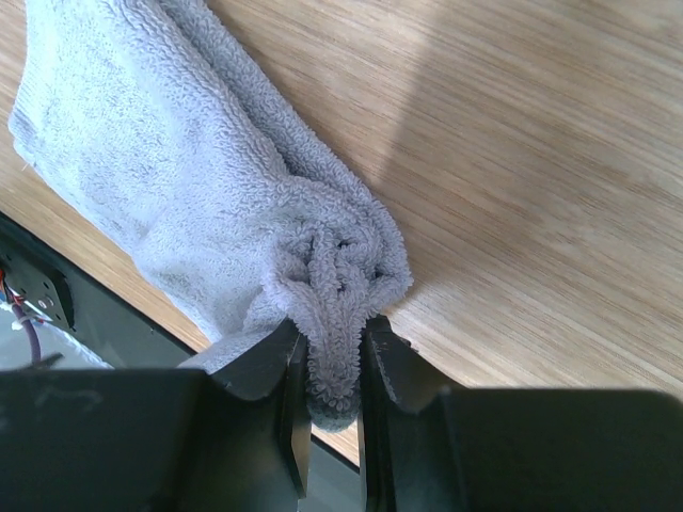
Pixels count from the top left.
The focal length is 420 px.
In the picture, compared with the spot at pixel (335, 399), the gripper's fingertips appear higher.
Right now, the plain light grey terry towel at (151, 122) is 9.1 cm from the gripper tips.
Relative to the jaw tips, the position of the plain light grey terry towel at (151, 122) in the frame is higher.
